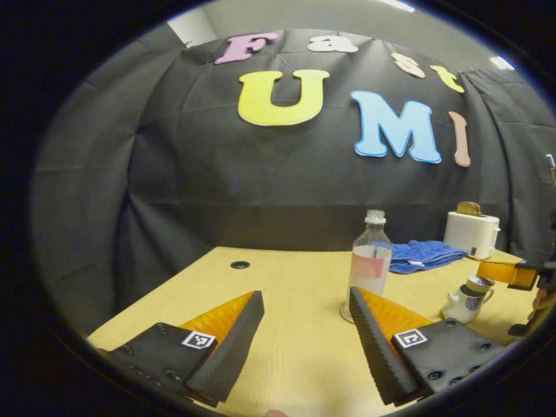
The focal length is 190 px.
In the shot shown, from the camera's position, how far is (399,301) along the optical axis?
0.917 feet

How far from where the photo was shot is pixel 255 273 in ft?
1.581

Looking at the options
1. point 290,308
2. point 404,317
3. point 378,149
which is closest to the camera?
point 404,317

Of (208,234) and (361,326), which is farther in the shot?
(208,234)

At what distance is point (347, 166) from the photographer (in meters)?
0.573

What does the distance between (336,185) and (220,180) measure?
15.78 inches

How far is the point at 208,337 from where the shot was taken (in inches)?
2.59

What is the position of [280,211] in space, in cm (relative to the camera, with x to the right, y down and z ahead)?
(0.8, 1.2, 61.7)

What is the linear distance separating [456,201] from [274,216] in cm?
77.0

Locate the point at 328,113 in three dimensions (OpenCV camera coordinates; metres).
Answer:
(0.170, -0.388, 0.566)

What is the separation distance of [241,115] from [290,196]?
39.1 centimetres

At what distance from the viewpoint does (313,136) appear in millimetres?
579

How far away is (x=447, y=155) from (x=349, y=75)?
0.574 metres

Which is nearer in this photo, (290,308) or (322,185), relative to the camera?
(290,308)

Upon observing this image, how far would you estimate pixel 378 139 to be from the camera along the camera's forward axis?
543 millimetres

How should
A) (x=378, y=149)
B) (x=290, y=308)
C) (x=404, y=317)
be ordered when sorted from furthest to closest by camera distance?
1. (x=378, y=149)
2. (x=290, y=308)
3. (x=404, y=317)

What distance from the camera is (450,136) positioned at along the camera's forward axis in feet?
1.596

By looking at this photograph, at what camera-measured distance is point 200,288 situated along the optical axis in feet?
1.228

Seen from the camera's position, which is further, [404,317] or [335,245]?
[335,245]

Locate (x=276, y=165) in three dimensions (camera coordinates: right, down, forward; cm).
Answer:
(-0.7, -16.2, 60.0)

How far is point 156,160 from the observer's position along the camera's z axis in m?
0.664

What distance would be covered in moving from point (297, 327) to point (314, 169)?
51.2 cm

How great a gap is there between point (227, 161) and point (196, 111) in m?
0.325
